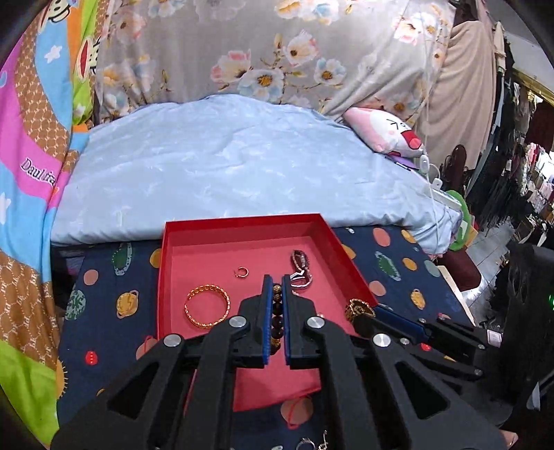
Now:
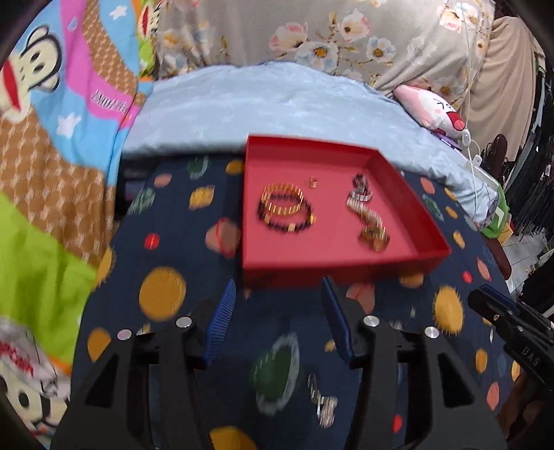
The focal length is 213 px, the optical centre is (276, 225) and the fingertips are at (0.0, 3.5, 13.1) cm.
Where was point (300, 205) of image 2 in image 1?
[225, 308]
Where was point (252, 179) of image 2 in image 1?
[175, 276]
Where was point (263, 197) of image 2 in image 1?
[183, 306]
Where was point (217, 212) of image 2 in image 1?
[143, 319]
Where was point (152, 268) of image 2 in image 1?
[97, 386]
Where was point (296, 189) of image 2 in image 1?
[220, 288]
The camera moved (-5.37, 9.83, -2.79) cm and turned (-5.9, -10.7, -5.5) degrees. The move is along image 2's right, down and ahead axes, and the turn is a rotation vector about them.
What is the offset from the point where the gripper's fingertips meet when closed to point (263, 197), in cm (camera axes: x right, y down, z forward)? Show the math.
Same point in image 1: (183, 306)
Lens distortion: too large to triangulate
Depth ≈ 27.3 cm
Right of the camera = (x − centre x) × depth ÷ focal length = (263 − 276) × 27.3 ÷ 213 = -1.7 cm
Down from the camera = (y − centre y) × depth ÷ focal length = (197 − 225) × 27.3 ÷ 213 = -3.6 cm
From the fingertips = (right, down, depth) − fingertips = (-1.7, -3.6, 27.3) − (0.0, 3.5, 13.1) = (-1.7, -7.1, 14.2) cm
Between the fingers? no
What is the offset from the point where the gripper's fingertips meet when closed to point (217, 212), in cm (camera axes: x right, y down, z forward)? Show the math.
Same point in image 1: (143, 319)
Lens distortion: too large to triangulate
Depth ≈ 26.4 cm
Right of the camera ≈ -7.6 cm
Down from the camera ≈ -1.6 cm
From the fingertips = (right, down, depth) − fingertips = (-7.6, -1.6, 26.4) − (0.0, 3.5, 13.1) = (-7.6, -5.1, 13.3) cm
Between the fingers? no
